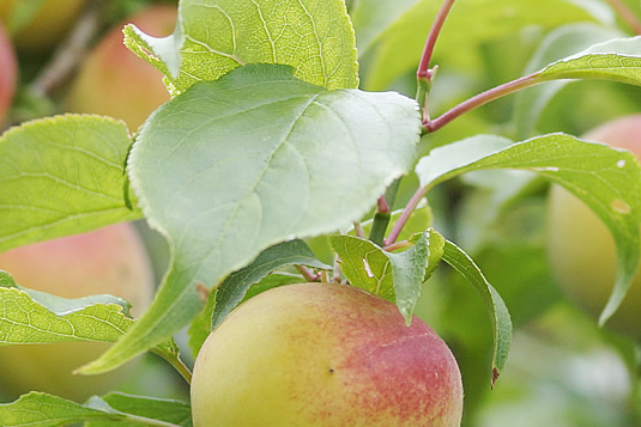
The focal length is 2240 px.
Q1. Tell me the distance between the camera and the ripening ume fruit @ column 324, row 404.
A1. 32.1 cm

